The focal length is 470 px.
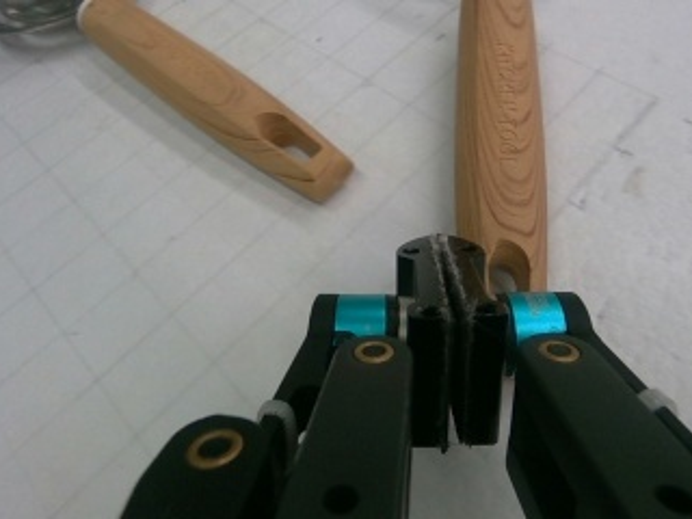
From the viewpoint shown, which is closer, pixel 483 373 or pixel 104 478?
pixel 483 373

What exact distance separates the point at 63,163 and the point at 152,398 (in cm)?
9.4

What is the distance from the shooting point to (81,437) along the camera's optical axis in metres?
0.118

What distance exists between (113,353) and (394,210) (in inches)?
3.27

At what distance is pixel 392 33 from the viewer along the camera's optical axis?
0.167 m

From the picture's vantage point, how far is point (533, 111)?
0.402 ft

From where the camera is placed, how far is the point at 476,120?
0.407 feet

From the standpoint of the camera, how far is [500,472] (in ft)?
0.313

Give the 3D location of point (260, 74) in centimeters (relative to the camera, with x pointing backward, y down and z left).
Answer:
(-16.9, -6.5, 3.0)

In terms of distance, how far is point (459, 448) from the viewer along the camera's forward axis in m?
0.098

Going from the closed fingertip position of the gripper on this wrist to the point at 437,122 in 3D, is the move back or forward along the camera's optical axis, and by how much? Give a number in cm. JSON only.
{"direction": "forward", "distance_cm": 3.2}

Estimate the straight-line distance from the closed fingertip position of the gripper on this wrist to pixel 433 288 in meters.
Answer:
0.031

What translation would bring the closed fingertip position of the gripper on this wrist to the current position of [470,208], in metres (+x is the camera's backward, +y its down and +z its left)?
(-0.004, -0.019, -0.012)

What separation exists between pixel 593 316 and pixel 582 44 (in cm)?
9.6

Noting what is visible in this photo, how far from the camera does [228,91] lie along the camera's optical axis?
142 mm

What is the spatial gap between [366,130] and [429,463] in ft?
0.320

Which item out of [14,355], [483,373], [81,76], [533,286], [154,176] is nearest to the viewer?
[483,373]

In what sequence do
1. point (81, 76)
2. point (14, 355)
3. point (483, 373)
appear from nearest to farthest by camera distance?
1. point (483, 373)
2. point (14, 355)
3. point (81, 76)

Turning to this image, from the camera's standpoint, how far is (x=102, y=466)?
11.4 cm

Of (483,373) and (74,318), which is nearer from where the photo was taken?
(483,373)

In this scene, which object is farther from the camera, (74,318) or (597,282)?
(74,318)

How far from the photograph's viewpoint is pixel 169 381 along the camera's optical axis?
120 millimetres

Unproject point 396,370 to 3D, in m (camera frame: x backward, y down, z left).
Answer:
(-0.062, 0.015, -0.007)

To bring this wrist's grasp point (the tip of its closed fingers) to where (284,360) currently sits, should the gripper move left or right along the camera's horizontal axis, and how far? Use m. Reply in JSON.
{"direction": "left", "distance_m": 0.034}

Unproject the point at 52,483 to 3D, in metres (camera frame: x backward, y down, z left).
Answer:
(-0.114, 0.052, 0.067)

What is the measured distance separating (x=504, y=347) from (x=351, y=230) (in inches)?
2.61
